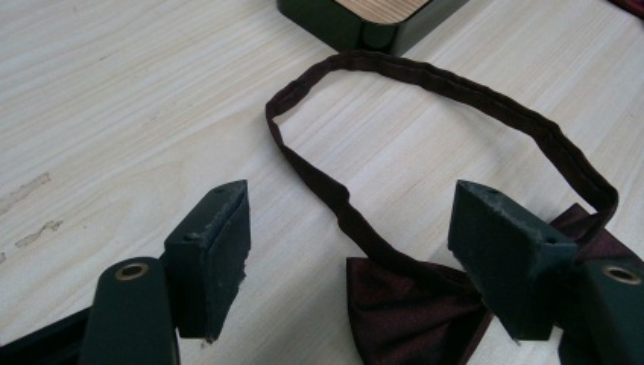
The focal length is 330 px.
Which of the two, the spot at (632, 192) or the spot at (571, 20), is further from the camera?
The spot at (571, 20) is the more distant one.
